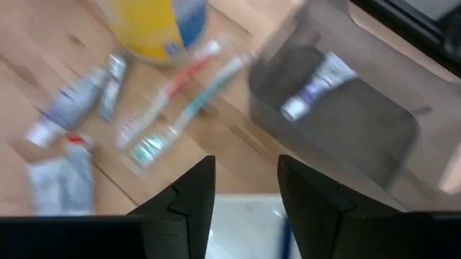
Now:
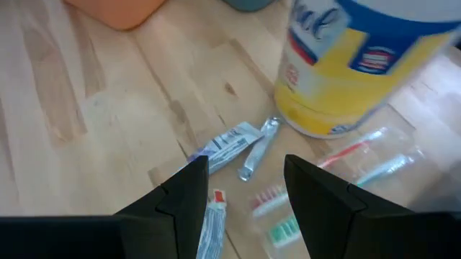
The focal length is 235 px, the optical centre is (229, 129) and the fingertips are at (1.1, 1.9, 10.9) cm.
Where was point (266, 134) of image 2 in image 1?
[115, 73]
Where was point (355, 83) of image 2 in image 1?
out of view
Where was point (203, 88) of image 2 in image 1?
[47, 46]
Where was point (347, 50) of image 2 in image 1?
out of view
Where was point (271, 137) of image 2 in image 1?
[121, 74]
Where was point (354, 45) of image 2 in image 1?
out of view
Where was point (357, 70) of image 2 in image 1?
out of view
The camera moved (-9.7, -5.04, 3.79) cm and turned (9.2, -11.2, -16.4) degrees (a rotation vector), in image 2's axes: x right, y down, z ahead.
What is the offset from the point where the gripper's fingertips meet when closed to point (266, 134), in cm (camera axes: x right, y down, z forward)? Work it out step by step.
In image 1: (115, 73)
Lens distortion: small
Without the rotation = (115, 73) rotated by (-9.2, 11.2, 16.4) degrees = (183, 93)
Parallax in x = 183 − 266 = -83 px
Pixels from centre = 183 − 229 = -46 px
Depth = (focal length × move right − pixels from centre × move ahead) / parallax = (235 × (-9.7) − (-46) × 3.79) / (-83) = (-2279.5 − (-174.34)) / (-83) = -2105.16 / (-83) = 25.4 cm
Right of the camera = (x − centre x) × depth / focal length = (266 − 229) × 25.4 / 235 = 4.0 cm
Down from the camera = (y − centre y) × depth / focal length = (134 − 129) × 25.4 / 235 = 0.5 cm
Offset = (right, down, depth) − fingertips = (4.0, 0.5, 25.4) − (1.1, 1.9, 10.9) = (2.9, -1.4, 14.5) cm
Between the fingers? no
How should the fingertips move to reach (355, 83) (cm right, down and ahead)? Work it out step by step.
In image 1: out of view, so can't triangulate
Estimated depth ≈ 15.6 cm
Right of the camera = (x − centre x) × depth / focal length = (355 − 229) × 15.6 / 235 = 8.4 cm
Down from the camera = (y − centre y) × depth / focal length = (83 − 129) × 15.6 / 235 = -3.1 cm
Offset = (right, down, depth) − fingertips = (8.4, -3.1, 15.6) − (1.1, 1.9, 10.9) = (7.3, -5.0, 4.7) cm
Between the fingers? no
